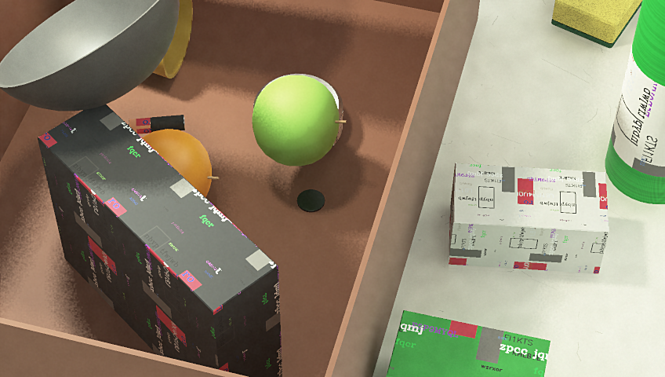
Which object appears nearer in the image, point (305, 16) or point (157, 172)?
point (157, 172)

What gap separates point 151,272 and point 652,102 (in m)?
0.456

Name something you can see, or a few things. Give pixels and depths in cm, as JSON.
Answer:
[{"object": "coin", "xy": [310, 200], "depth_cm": 137.0}]

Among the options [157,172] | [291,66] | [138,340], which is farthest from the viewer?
[291,66]

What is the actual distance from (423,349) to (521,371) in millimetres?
80

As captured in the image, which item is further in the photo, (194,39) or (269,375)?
(194,39)

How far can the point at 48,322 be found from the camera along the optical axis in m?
1.287

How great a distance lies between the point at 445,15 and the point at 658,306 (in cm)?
32.3

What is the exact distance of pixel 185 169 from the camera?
1.304 metres

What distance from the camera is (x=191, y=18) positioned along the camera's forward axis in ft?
4.853

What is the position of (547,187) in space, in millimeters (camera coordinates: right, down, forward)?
(190, -1, 1308)

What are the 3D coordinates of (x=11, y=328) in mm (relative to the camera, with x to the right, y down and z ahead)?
(-223, 97, 1030)

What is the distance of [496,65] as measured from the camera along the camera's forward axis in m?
1.485

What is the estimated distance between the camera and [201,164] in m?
1.318

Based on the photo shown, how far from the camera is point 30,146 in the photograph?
141.1 centimetres

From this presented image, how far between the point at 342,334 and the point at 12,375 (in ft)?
0.821

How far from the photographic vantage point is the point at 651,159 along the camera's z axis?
52.38 inches

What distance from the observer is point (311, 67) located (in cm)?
147.8
